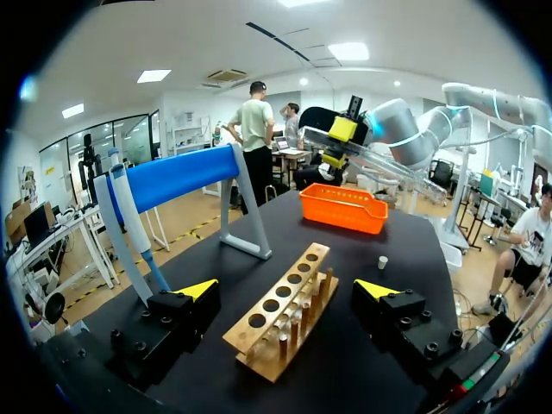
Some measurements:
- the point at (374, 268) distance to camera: 0.391 m
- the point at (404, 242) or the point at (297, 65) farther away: The point at (297, 65)
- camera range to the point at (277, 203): 0.754 m
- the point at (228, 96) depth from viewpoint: 4.617 m
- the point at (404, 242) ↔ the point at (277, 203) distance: 0.503 m
